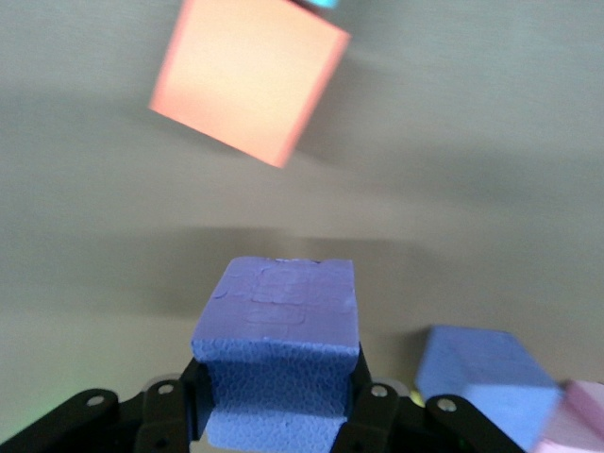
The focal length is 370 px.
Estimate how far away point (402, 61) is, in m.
0.20
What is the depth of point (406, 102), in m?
0.21
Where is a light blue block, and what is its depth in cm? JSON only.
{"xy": [481, 365], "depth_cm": 23.8}
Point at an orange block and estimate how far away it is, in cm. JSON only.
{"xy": [248, 68], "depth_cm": 15.0}
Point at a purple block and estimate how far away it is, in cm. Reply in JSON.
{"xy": [276, 335], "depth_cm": 12.7}
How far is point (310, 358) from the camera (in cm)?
12.5
